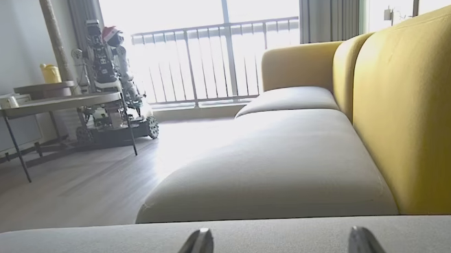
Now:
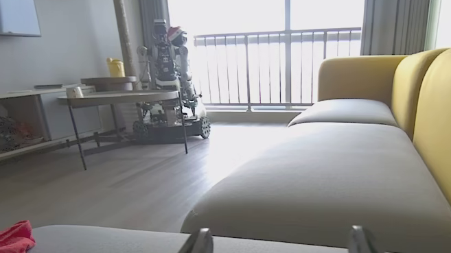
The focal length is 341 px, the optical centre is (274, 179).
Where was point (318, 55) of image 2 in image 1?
[260, 46]
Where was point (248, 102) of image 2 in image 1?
[195, 98]
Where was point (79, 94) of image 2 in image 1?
[14, 104]
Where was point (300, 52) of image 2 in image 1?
[241, 44]
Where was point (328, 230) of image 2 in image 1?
[274, 206]
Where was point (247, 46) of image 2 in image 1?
[187, 41]
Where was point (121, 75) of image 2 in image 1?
[57, 80]
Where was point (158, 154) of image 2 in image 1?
[106, 158]
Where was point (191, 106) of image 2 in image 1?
[135, 107]
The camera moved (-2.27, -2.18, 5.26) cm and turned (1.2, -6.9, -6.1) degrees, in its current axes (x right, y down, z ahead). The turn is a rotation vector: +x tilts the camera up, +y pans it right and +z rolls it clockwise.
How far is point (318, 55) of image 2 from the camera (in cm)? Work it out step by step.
Same point in image 1: (260, 46)
Lens distortion: small
Corrected for the turn = (260, 46) rotated by (-1.2, 6.9, 6.1) degrees = (315, 55)
Parallax in x = 315 − 318 = -3 px, too small to triangulate
Depth by eye ≈ 330.4 cm
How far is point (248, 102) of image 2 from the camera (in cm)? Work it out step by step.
Same point in image 1: (195, 98)
Lens distortion: small
Corrected for the turn = (195, 98) rotated by (-1.2, 6.9, 6.1) degrees = (246, 101)
Parallax in x = 246 − 248 = -2 px, too small to triangulate
Depth by eye ≈ 359.9 cm
